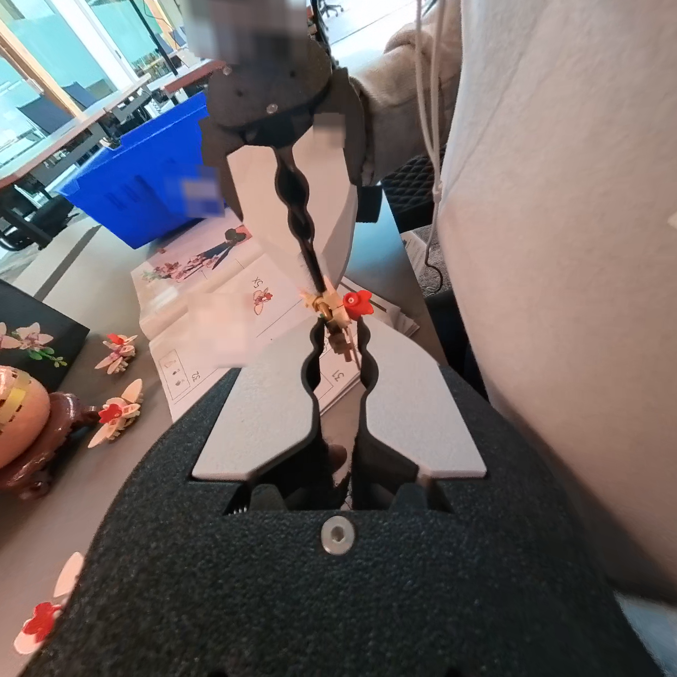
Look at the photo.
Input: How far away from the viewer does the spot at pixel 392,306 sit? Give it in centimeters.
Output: 20.5 cm.
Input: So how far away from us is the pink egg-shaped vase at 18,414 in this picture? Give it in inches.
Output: 7.8 in.
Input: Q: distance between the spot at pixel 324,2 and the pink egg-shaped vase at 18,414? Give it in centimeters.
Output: 602.1 cm.
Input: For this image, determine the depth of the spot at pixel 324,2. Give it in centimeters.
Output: 394.0 cm.
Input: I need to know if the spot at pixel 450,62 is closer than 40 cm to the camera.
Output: Yes.
